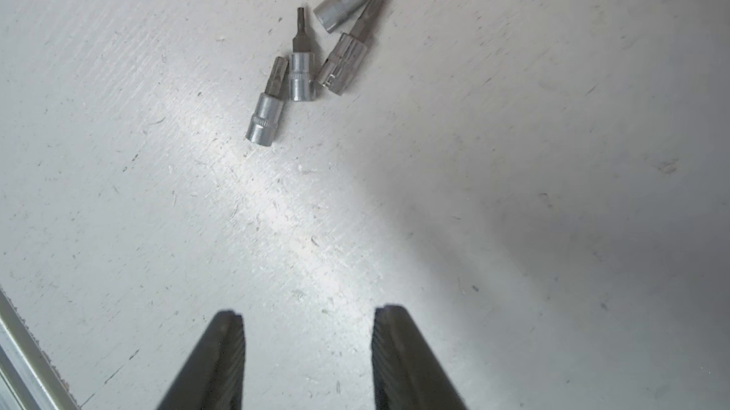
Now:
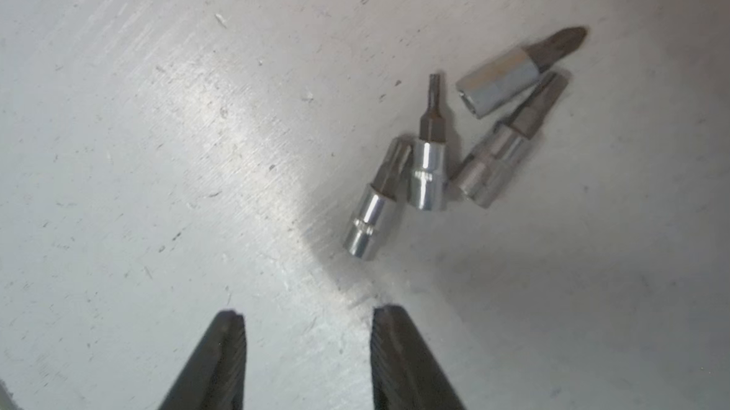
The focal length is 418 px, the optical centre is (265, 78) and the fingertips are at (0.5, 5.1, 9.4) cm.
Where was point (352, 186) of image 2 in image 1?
[253, 97]
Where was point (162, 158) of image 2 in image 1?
[122, 99]
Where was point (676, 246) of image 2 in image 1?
[476, 110]
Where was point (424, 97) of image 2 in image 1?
[295, 24]
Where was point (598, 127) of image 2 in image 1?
[414, 31]
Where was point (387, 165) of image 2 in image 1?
[272, 76]
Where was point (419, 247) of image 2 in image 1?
[304, 137]
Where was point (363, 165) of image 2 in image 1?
[260, 82]
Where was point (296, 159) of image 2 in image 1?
[215, 85]
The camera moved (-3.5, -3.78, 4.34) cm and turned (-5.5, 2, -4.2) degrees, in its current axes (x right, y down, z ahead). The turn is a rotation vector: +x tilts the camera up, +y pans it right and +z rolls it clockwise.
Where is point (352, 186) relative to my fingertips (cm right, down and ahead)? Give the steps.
Match in image 1: (253, 97)
Lens distortion: small
Without the rotation = (253, 97) rotated by (5.5, -2, 4.2) degrees = (238, 55)
Disparity in y = 55 - 186 = -131 px
Pixels from centre = 55 - 78 = -23 px
Depth = (focal length · move down - pixels from centre · move ahead) / disparity = (418 · (-3.78) - (-23) · 4.34) / (-131) = (-1580.04 - (-99.82)) / (-131) = -1480.22 / (-131) = 11.3 cm
Right of the camera ≈ 2.3 cm
Down from the camera ≈ 2.7 cm
Offset = (right, down, depth) - fingertips = (2.3, 2.7, 11.3) - (0.5, 5.1, 9.4) = (1.8, -2.4, 1.9) cm
Between the fingers? no
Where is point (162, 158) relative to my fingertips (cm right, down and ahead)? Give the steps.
Match in image 1: (122, 99)
Lens distortion: small
Without the rotation = (122, 99) rotated by (5.5, -2, 4.2) degrees = (106, 48)
Disparity in y = 48 - 158 = -110 px
Pixels from centre = 48 - 78 = -30 px
Depth = (focal length · move down - pixels from centre · move ahead) / disparity = (418 · (-3.78) - (-30) · 4.34) / (-110) = (-1580.04 - (-130.2)) / (-110) = -1449.84 / (-110) = 13.2 cm
Right of the camera = (x - centre x) · depth / focal length = (162 - 265) · 13.2 / 418 = -3.3 cm
Down from the camera = (y - centre y) · depth / focal length = (158 - 78) · 13.2 / 418 = 2.5 cm
Offset = (right, down, depth) - fingertips = (-3.3, 2.5, 13.2) - (0.5, 5.1, 9.4) = (-3.8, -2.6, 3.8) cm
Between the fingers? no
